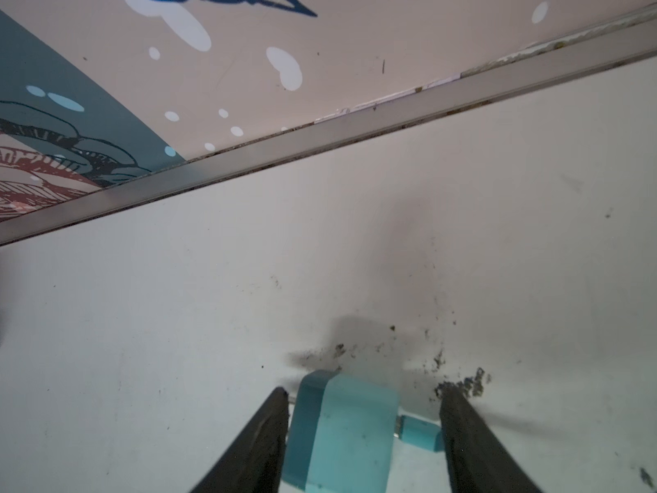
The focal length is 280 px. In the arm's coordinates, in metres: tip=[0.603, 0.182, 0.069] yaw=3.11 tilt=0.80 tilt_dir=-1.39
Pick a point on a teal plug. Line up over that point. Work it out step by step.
Teal plug: at (344, 426)
Where the gripper would land: (379, 384)
Offset right in the picture ≈ -0.015 m
Offset up in the picture ≈ -0.014 m
Picture right, in the arm's axes = (cos(yaw), sin(yaw)) = (cos(3.11), sin(3.11)) = (-1.000, 0.032)
Picture up, in the arm's axes = (-sin(yaw), cos(yaw)) = (-0.032, -1.000)
Move = offset right · picture right + offset up · picture up = -0.015 · (-1.000, 0.032) + (-0.014) · (-0.032, -1.000) = (0.015, 0.014) m
New position = tip + move = (0.603, 0.182) + (0.015, 0.014) = (0.618, 0.196) m
Length of the move = √(0.015² + 0.014²) = 0.021 m
Lined up to begin with (within 0.02 m)? 0.021 ≥ 0.02, so no
